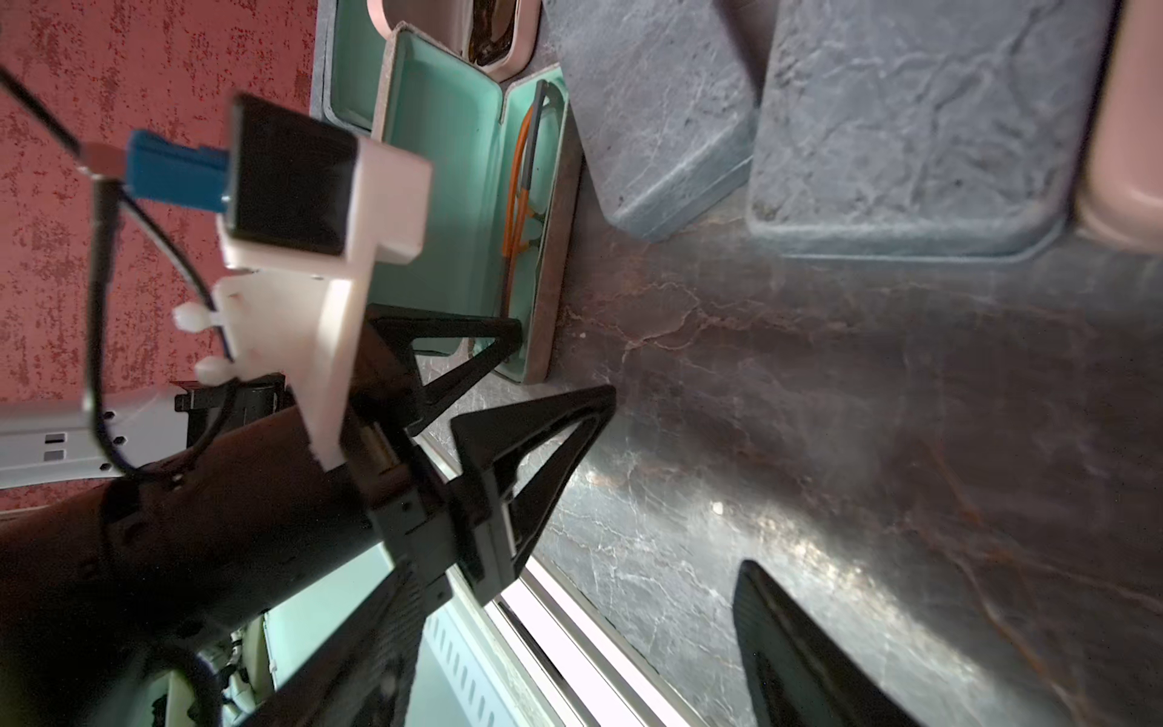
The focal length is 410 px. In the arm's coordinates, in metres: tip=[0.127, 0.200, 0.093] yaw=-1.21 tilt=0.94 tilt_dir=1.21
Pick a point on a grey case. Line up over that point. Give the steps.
Grey case: at (927, 109)
Going straight down, the gripper lands at: (739, 519)
Gap right in the image ≈ 0.064 m
Gap up in the image ≈ 0.104 m
Image right, in the arm's axes = (cos(yaw), sin(yaw)) = (cos(-1.21), sin(-1.21)) = (0.353, -0.936)
Image up, in the arm's axes = (-sin(yaw), cos(yaw)) = (0.936, 0.353)
Move = gap right · image right + gap up · image up = 0.064 · (0.353, -0.936) + 0.104 · (0.936, 0.353) = (0.120, -0.023) m
Target = tip + move = (0.127, 0.200) + (0.120, -0.023) = (0.247, 0.177) m
Length of the move = √(0.120² + (-0.023)²) = 0.122 m
Lined up already (within 0.02 m)? 0.122 ≥ 0.02, so no
